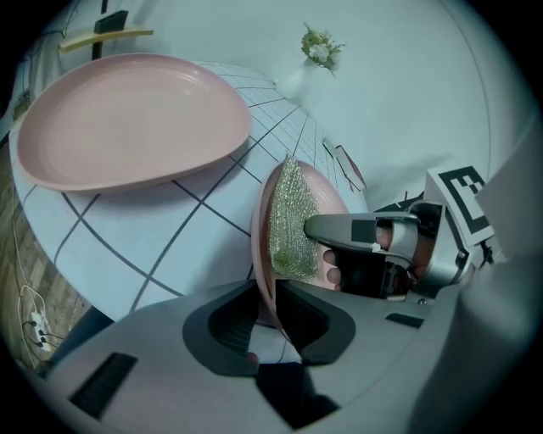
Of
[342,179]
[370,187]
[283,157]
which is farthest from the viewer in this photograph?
[370,187]

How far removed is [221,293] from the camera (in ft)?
0.250

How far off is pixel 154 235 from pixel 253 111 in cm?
27.2

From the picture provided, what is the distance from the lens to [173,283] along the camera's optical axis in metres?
0.070

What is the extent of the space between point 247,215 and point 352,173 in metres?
0.595

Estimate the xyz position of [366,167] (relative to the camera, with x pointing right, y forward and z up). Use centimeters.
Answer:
(73.7, 79.9, 38.4)

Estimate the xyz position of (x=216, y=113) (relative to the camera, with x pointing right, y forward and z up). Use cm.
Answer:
(-7.0, 13.8, 14.2)

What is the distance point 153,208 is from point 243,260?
85 mm

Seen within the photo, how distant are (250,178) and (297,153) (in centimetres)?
16.7

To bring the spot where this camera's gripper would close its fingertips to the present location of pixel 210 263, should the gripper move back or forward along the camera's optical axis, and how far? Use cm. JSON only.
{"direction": "back", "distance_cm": 1.8}

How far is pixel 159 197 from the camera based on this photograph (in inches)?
3.19

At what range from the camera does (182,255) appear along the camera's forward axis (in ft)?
0.266

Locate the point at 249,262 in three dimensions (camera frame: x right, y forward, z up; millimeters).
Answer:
(-17, 113, -41)

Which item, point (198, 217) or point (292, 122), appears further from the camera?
point (292, 122)

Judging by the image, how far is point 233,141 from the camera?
0.361 feet

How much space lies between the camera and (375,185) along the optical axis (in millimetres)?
867

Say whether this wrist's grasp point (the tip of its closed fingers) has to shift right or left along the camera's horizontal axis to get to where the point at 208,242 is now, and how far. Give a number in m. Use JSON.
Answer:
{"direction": "left", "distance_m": 0.056}

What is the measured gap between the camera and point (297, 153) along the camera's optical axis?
261 mm

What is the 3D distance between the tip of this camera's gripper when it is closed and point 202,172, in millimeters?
121

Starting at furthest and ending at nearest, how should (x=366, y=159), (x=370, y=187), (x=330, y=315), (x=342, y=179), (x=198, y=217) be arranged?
(x=370, y=187) → (x=366, y=159) → (x=342, y=179) → (x=198, y=217) → (x=330, y=315)

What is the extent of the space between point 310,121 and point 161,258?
75.9cm

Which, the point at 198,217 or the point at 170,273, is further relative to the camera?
the point at 198,217

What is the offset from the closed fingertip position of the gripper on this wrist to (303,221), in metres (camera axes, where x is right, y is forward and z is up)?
(0.030, 0.027, 0.049)

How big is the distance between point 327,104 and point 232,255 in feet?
3.139

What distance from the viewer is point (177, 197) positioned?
9.1 cm

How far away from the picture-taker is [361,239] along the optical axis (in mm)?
88

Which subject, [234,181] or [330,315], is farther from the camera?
[234,181]
